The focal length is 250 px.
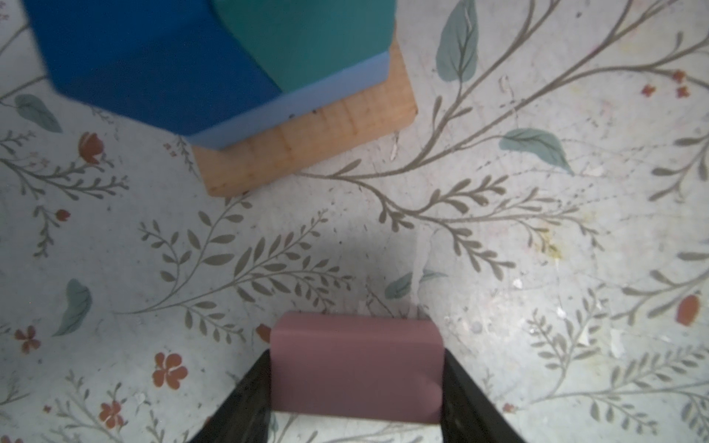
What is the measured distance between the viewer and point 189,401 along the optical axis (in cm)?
10.9

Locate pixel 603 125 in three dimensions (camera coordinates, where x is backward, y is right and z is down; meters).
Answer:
(-0.087, 0.087, -0.032)

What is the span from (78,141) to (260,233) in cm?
8.5

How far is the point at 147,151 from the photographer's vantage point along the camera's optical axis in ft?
0.33

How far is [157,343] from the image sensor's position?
0.11 meters

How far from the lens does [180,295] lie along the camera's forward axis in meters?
0.10

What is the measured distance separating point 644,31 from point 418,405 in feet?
0.46

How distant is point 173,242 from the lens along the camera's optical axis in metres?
0.10

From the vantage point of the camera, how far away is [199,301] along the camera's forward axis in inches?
4.12

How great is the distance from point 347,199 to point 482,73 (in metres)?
0.06

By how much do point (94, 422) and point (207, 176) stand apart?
0.410ft

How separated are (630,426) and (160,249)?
0.20 metres

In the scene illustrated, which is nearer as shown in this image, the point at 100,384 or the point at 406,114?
the point at 406,114

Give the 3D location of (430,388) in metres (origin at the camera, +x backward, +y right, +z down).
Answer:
(-0.083, 0.025, 0.052)

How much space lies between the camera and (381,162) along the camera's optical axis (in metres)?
0.09

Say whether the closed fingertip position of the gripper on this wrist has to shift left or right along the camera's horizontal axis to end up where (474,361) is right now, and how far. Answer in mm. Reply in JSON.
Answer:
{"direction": "right", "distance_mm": 48}

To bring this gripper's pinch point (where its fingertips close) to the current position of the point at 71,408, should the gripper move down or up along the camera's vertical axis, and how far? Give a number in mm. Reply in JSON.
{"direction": "down", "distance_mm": 29}

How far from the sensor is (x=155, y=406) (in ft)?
0.36

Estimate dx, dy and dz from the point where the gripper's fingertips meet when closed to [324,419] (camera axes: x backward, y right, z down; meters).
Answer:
(-0.010, -0.012, 0.027)

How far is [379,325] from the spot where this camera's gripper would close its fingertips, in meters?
0.02

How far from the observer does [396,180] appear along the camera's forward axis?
0.09 m

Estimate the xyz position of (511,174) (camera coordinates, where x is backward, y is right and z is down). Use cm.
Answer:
(-9.1, 5.7, -1.6)

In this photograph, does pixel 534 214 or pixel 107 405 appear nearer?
pixel 534 214

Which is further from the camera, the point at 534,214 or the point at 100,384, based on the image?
the point at 100,384
